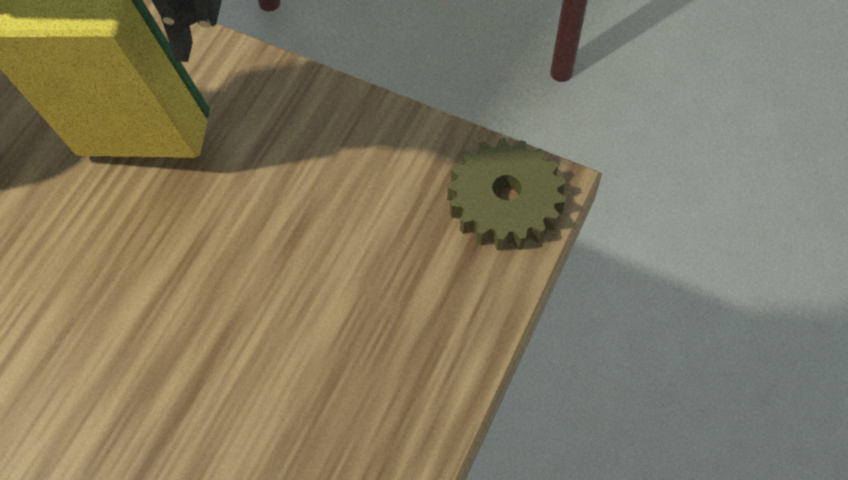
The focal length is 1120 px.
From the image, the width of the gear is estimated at 58mm.
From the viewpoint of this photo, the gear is 552mm away.
